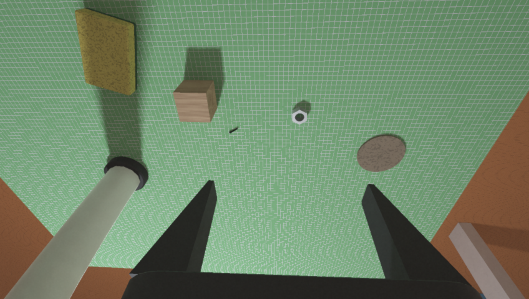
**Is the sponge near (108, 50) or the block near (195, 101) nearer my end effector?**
The block

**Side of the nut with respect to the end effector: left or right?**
Right

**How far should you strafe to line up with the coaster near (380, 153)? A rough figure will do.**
203 millimeters to the right

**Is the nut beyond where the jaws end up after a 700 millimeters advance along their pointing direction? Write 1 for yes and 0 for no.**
0

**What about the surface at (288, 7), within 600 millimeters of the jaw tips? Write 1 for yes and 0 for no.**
1

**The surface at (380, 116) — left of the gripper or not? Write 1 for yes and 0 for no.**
0

